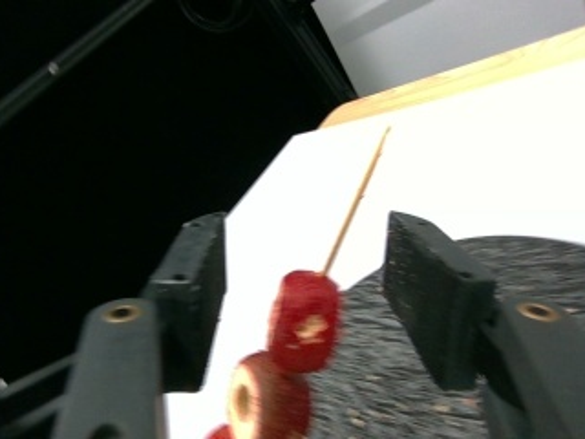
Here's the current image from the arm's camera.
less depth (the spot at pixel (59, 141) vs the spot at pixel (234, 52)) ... spot at pixel (59, 141)
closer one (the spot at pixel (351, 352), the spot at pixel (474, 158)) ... spot at pixel (351, 352)
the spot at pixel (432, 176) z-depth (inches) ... 12.9
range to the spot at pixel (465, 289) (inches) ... 2.8
